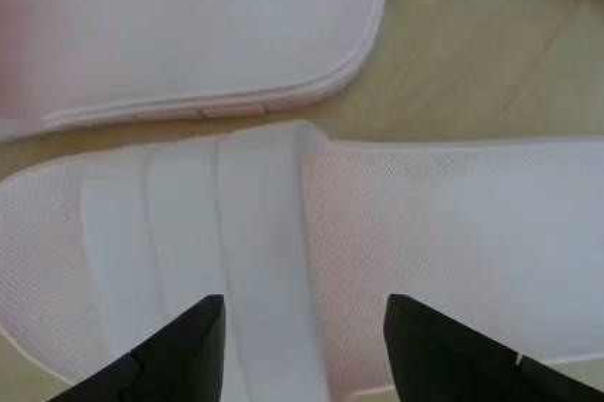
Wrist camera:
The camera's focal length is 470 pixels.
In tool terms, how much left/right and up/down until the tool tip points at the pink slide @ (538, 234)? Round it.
3 in right, 0 in up
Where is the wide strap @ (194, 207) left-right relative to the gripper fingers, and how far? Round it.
1 in left
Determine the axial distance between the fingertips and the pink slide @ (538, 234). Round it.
2 in
